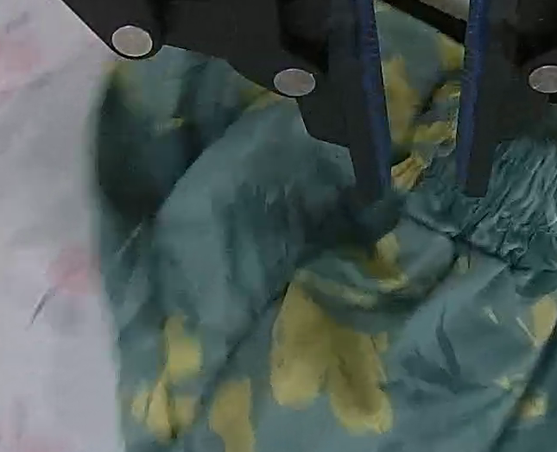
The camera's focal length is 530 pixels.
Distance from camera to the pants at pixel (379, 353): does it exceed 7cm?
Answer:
Yes.
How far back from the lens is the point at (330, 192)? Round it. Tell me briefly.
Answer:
Roughly 17cm.
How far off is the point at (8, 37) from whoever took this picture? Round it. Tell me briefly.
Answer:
Maybe 15cm.
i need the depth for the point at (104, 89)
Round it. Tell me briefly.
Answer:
It's 16cm away.
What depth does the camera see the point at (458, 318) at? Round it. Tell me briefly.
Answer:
Close to 16cm.
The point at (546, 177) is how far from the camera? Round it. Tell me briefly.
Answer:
Approximately 16cm.
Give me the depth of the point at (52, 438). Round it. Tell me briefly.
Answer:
The camera is 18cm from the point at (52, 438).
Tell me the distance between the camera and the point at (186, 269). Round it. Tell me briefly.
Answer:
That's 16cm.
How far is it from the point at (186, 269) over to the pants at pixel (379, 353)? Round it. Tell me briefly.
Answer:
6cm or so.
